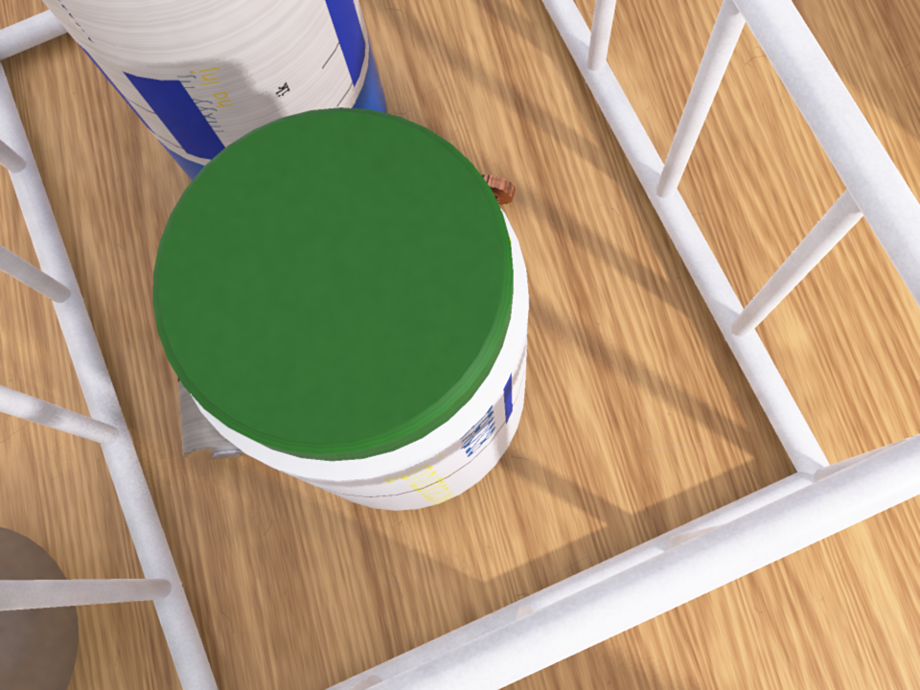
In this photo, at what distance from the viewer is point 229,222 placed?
185 mm

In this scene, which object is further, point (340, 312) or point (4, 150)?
point (4, 150)

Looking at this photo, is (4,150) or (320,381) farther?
(4,150)

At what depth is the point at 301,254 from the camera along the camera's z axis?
18.2 cm

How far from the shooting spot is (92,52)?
0.23 meters

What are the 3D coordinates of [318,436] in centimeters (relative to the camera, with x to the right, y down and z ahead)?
(-2.7, 1.7, 17.3)

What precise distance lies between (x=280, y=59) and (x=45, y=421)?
0.12 metres

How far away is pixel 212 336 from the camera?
17.9cm

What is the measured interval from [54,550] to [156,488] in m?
0.04

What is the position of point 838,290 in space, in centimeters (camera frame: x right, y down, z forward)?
(12.3, -1.8, 29.5)

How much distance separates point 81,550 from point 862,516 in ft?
0.77

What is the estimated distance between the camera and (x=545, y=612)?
160 mm

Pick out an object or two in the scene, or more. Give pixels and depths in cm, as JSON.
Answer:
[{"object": "jar", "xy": [349, 307], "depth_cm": 17.9}]

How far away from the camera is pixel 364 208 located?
18.4cm

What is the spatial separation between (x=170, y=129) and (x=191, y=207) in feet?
0.27

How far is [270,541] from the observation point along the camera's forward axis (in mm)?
287

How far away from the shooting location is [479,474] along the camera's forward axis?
0.884 ft

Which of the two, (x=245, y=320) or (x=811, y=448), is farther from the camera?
(x=811, y=448)
